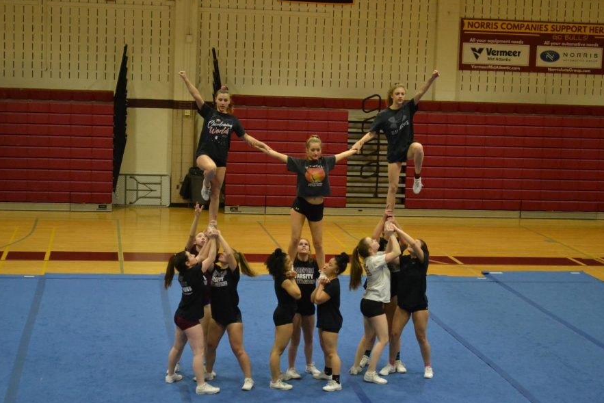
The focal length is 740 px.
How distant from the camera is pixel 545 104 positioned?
19849 millimetres

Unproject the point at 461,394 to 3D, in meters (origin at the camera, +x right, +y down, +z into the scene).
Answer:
(1.60, 1.94, 7.46)

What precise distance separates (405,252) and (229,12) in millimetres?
12158

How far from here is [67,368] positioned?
775cm

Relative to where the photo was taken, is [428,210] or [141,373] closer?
[141,373]

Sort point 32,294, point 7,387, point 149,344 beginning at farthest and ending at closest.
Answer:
point 32,294
point 149,344
point 7,387

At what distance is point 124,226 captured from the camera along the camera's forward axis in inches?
644

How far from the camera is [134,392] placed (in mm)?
7203

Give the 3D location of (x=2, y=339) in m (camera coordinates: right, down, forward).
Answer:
(-3.45, 1.59, 8.53)

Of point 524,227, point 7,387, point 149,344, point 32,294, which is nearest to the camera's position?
point 7,387

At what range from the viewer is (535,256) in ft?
47.6

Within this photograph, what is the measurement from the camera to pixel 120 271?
39.4 ft

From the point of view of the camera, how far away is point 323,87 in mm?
19622

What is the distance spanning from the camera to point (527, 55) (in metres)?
19.8

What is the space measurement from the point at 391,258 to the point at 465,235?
935 centimetres

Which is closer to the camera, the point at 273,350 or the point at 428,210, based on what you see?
the point at 273,350

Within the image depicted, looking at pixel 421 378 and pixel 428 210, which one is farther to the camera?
pixel 428 210

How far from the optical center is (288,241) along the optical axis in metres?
15.0

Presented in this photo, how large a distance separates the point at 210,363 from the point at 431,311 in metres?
3.74

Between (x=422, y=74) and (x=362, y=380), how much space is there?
13.3 m

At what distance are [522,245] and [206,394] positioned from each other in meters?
10.0

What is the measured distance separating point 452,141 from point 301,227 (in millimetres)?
11514

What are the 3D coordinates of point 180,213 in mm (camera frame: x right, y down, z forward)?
(-3060, 292, 18621)
